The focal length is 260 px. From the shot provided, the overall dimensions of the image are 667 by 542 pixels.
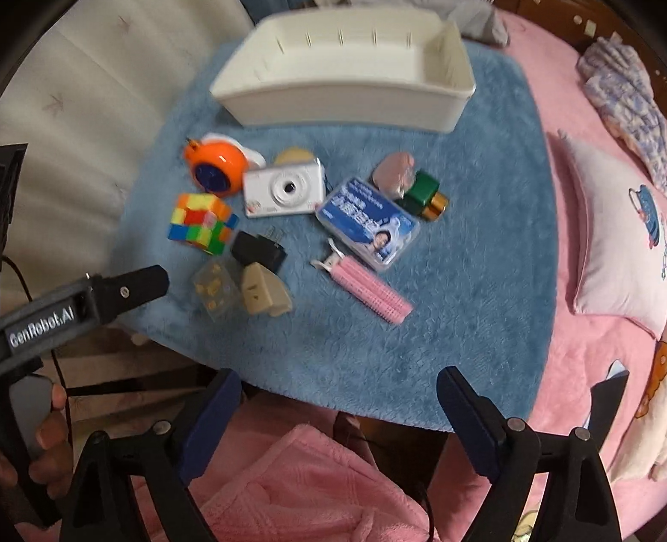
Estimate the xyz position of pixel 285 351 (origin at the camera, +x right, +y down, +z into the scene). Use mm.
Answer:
(-51, 84, 266)

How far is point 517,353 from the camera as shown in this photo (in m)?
0.221

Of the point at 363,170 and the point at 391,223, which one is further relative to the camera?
the point at 363,170

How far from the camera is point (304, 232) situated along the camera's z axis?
28.7 centimetres

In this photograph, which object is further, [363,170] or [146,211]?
[146,211]

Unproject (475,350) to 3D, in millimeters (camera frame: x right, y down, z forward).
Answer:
(145, 78, 232)

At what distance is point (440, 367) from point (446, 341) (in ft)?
0.087

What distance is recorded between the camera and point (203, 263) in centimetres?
30.3

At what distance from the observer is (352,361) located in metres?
0.253

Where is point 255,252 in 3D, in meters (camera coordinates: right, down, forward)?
(-0.083, -0.021, 0.271)

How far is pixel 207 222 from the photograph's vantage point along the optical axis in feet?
0.854

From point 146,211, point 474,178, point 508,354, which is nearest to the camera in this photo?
point 508,354

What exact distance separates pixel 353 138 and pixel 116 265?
430 mm

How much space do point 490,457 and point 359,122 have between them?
0.346 metres

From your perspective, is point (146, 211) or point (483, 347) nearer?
point (483, 347)

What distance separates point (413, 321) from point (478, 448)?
190 millimetres

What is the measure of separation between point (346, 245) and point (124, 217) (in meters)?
0.412

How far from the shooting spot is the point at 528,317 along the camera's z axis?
0.226 metres

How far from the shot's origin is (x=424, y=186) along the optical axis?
0.779 ft

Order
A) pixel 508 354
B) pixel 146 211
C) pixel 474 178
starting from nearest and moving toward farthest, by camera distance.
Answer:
1. pixel 508 354
2. pixel 474 178
3. pixel 146 211

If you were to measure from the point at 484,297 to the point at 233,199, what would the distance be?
313mm

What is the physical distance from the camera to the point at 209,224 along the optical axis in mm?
264

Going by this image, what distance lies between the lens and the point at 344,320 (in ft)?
0.858
